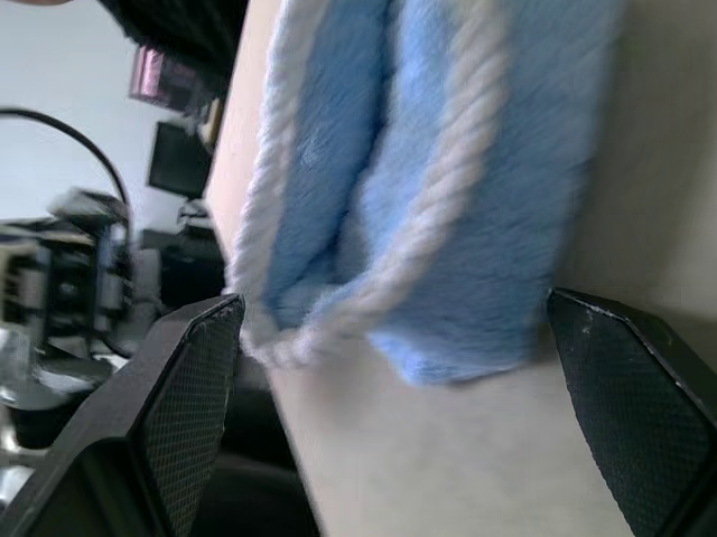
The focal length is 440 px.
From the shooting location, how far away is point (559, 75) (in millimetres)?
81

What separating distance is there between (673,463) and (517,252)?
0.140 ft

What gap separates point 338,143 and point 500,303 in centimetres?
5.8

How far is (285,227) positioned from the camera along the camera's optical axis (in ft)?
0.394

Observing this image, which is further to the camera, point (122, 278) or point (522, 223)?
point (122, 278)

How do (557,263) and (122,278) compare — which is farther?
(122,278)

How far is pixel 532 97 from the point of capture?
80 millimetres

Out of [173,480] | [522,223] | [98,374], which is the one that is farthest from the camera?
[98,374]

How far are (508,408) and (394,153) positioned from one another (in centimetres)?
6.8

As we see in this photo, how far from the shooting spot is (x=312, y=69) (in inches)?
4.36

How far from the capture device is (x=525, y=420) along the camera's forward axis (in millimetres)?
104

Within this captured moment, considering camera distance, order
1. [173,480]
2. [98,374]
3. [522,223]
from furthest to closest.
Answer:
[98,374] > [522,223] > [173,480]

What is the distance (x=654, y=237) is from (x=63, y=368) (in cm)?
24.5

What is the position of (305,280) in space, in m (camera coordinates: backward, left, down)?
(-0.126, 0.014, 0.003)

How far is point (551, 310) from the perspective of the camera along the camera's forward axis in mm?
90

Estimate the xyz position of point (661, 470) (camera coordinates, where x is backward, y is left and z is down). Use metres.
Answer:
(-0.063, -0.044, 0.029)

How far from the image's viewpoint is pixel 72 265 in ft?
0.712

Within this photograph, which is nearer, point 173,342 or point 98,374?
point 173,342

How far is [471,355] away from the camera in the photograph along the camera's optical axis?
0.097 m

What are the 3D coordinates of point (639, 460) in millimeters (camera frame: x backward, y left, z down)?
(-67, -44, 30)

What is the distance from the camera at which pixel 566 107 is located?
0.082 metres
